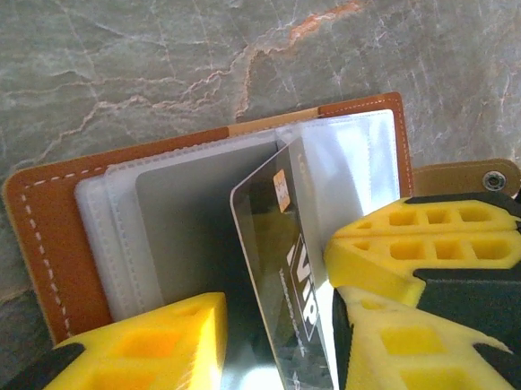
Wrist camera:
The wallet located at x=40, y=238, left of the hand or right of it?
left

